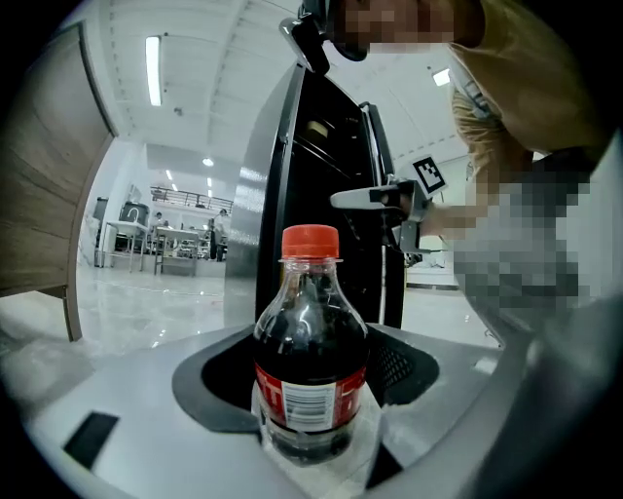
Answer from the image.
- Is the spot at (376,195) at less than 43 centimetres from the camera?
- Yes.
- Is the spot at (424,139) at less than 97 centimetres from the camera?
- No.
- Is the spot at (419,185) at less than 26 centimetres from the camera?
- Yes.
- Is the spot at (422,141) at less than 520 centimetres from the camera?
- Yes.
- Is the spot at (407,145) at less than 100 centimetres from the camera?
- No.
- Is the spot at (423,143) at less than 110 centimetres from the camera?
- No.
